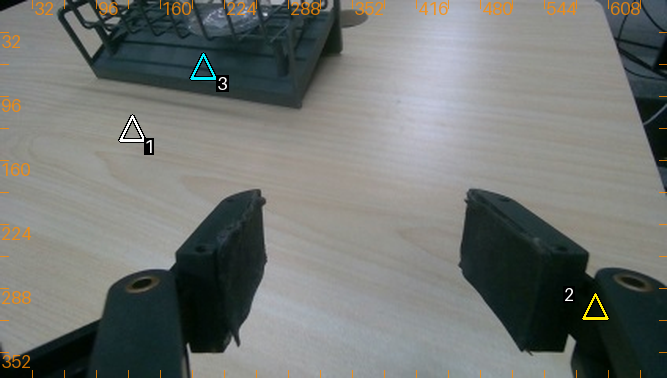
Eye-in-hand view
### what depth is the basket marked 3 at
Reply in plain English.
Approximately 11.7 inches.

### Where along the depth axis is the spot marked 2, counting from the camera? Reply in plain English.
Estimated at 2.5 inches.

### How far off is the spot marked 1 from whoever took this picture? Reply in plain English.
That's 10.9 inches.

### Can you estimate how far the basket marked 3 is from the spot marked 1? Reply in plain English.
~3.1 inches

